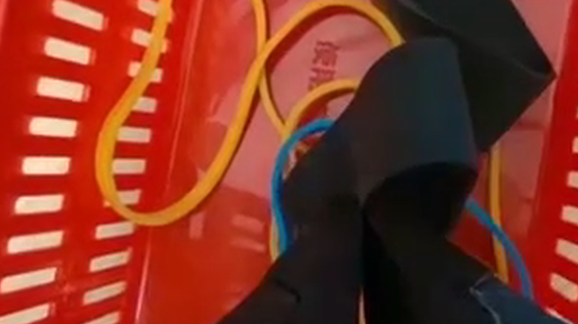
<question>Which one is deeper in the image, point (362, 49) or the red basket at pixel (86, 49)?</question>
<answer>Point (362, 49), it's more distant.</answer>
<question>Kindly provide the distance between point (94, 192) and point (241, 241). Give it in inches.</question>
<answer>Around 1.4 inches, point to point.</answer>
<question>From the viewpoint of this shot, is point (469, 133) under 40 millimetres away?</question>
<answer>no</answer>
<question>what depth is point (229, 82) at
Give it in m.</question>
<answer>The depth is 0.148 metres.</answer>
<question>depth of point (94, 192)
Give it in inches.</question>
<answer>5.1 inches or so.</answer>
